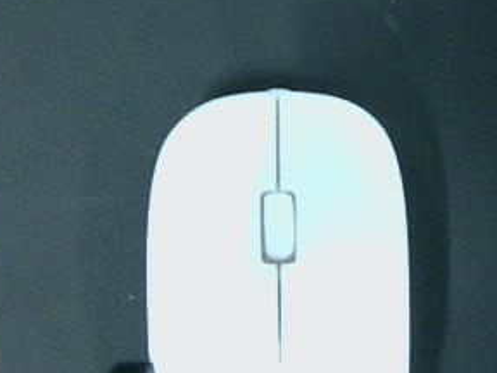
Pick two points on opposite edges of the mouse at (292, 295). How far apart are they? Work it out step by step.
Physical span: about 5.7 cm
Endpoints: (147, 295), (408, 295)
Span in the image = 408 - 147 = 261 px
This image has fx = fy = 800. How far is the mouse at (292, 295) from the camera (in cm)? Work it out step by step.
Distance from the camera = focal length * physical span / span in the image = 800 * 5.7 / 261 = 17.5 cm
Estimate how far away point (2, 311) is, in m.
0.195
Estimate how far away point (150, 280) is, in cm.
17.5
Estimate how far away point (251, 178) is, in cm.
17.0
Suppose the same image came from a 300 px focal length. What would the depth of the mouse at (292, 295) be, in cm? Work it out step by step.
Distance from the camera = focal length * physical span / span in the image = 300 * 5.7 / 261 = 6.6 cm
